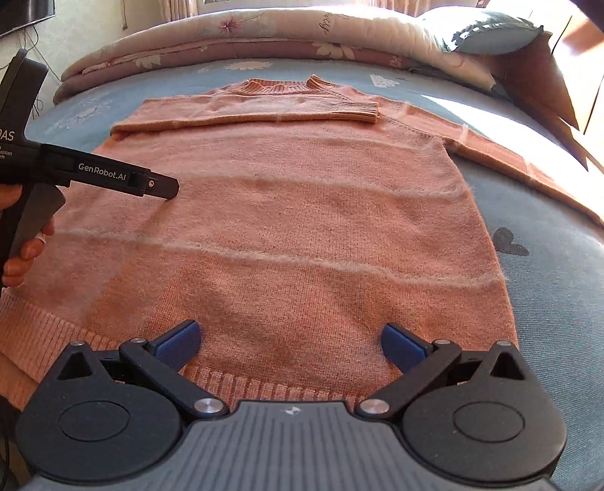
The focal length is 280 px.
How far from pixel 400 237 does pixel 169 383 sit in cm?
17.6

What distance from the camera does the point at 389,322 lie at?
135 mm

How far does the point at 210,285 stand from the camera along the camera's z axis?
0.164 metres

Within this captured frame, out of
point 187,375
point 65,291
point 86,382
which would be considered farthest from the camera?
point 65,291

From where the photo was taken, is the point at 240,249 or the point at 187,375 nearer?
the point at 187,375

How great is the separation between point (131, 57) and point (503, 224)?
132.9 cm

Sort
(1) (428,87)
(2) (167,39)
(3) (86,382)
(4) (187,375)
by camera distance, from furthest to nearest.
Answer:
(2) (167,39), (1) (428,87), (4) (187,375), (3) (86,382)

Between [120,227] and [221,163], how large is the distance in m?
0.114

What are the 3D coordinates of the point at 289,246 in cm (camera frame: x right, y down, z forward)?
(-0.1, -0.9, 18.4)

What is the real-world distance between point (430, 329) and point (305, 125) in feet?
0.896

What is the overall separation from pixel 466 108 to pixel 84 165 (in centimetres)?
66.4

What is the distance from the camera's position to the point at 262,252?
18.1 centimetres

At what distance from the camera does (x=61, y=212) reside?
0.227m

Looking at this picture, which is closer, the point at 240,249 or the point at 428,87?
the point at 240,249

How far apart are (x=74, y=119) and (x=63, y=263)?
63.2cm

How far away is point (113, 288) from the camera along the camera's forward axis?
6.36 inches

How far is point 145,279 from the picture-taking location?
16.6cm

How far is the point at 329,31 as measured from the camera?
0.666 m

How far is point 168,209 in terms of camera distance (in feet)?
0.702

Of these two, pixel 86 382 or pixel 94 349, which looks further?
pixel 94 349

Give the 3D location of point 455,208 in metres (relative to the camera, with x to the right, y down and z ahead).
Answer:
(0.138, -0.044, 0.207)

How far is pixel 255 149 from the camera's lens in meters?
0.273

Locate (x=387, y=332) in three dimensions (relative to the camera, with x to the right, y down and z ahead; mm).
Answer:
(47, 36, 131)
